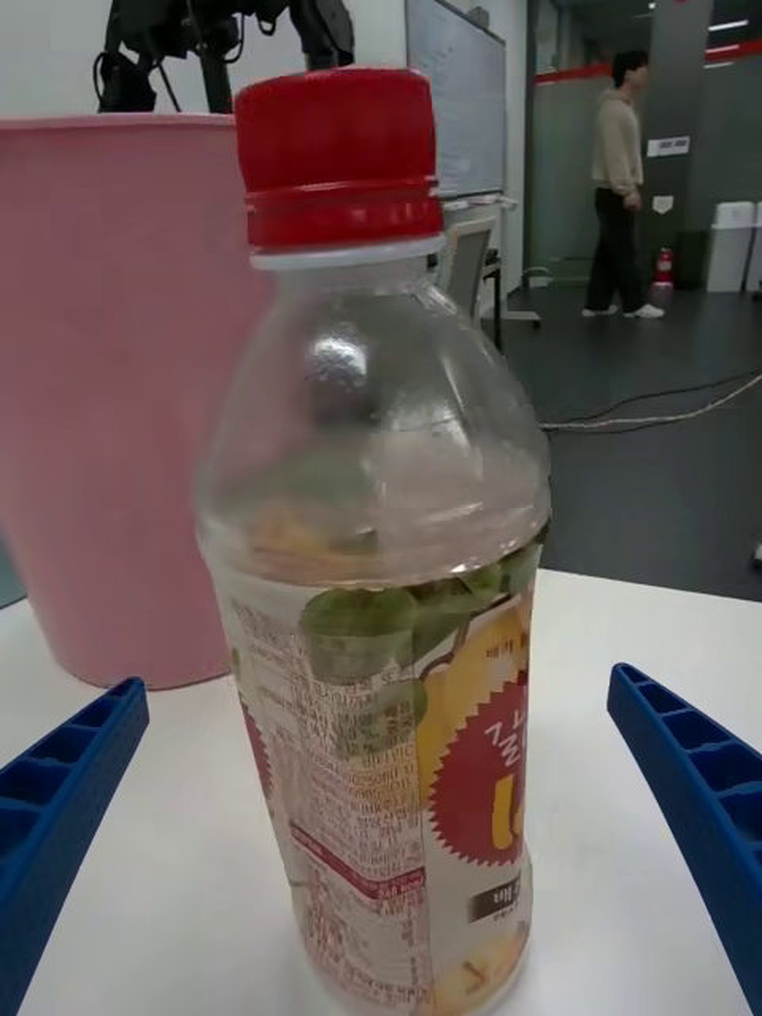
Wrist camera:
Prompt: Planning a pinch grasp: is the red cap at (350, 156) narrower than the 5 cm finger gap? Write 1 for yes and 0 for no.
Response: 1

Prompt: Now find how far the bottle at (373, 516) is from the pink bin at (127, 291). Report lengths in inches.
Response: 6.1 in

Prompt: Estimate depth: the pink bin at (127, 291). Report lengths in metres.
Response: 0.205 m

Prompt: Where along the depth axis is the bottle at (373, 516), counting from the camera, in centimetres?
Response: 9.6 cm

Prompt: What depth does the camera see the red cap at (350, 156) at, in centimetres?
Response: 8.5 cm

